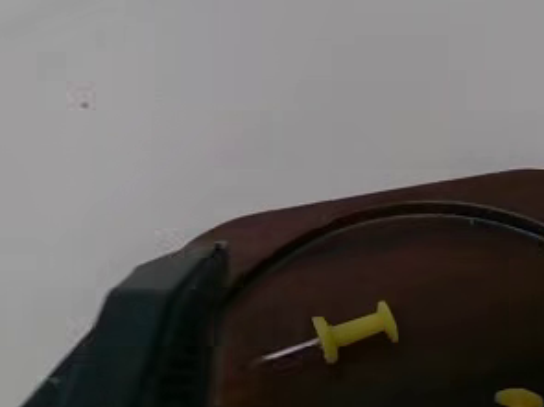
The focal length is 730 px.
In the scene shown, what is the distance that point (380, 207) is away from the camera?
16.5cm

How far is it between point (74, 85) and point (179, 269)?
143 millimetres

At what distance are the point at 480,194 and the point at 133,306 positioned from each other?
11.0cm

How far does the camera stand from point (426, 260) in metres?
0.156

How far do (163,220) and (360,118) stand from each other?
0.191ft

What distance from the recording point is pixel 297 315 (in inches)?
6.05

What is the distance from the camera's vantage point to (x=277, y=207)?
180mm

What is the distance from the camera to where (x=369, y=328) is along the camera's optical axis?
5.80 inches

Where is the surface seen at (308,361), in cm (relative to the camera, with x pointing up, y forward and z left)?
(-3.2, 14.8, -0.8)

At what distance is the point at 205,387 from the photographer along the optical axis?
83 millimetres

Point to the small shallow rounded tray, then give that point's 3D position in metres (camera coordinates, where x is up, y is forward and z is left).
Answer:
(406, 365), at (-0.033, 0.145, -0.027)

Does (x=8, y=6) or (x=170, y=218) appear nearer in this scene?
(x=170, y=218)

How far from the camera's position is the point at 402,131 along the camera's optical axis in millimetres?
189

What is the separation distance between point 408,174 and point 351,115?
0.024 metres

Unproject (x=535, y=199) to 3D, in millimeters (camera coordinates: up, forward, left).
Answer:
(1, 163, -61)

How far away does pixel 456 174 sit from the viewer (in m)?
0.180
